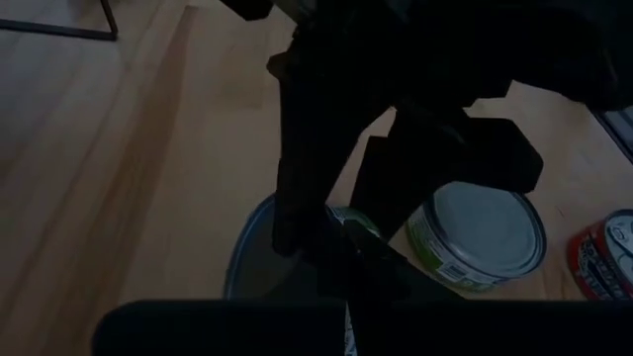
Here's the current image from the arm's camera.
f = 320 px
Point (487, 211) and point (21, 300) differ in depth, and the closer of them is point (21, 300).
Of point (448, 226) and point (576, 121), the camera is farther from point (576, 121).
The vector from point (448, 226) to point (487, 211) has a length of 4 cm.
